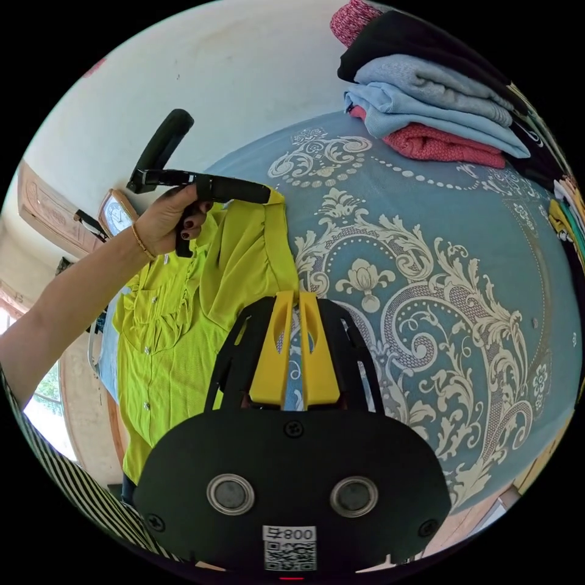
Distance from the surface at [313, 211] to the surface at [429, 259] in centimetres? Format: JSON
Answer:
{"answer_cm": 16.7}
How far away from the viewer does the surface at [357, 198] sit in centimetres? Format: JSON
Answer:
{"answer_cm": 20.9}
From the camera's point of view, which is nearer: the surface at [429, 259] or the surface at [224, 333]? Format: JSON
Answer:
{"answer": "surface at [429, 259]"}
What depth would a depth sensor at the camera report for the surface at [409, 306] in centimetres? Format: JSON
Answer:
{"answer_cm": 14.2}
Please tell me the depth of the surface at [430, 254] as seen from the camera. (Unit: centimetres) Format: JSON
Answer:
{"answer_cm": 14.6}
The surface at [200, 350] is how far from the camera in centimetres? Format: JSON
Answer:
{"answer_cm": 22.8}
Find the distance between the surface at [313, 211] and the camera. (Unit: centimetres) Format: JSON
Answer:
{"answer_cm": 23.1}
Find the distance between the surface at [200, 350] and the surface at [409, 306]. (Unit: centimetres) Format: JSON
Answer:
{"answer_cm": 27.6}
